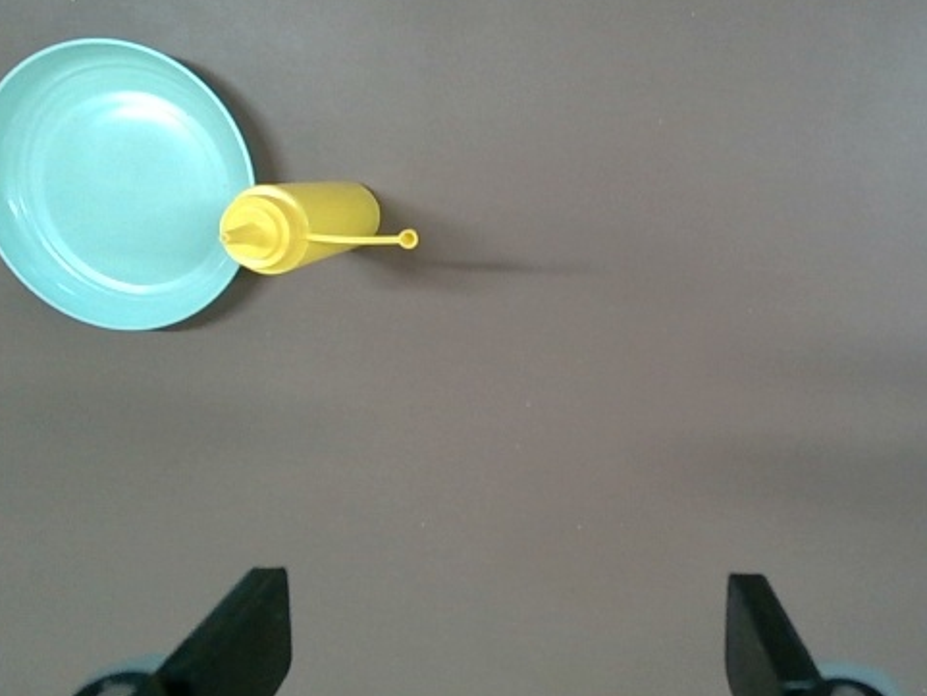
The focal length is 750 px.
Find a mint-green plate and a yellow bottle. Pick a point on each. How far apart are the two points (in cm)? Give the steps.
Mint-green plate: pixel (110, 160), depth ≈ 52.6 cm
Yellow bottle: pixel (278, 228), depth ≈ 38.8 cm
Gap in the image plane ≈ 18.5 cm
Depth gap = 52.6 − 38.8 = 13.8 cm
Total distance = √(gap in the image plane² + depth gap²) = √(18.5² + 13.8²) = 23.1 cm
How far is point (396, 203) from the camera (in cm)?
53.1
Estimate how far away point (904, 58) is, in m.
0.50
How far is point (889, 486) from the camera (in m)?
0.56
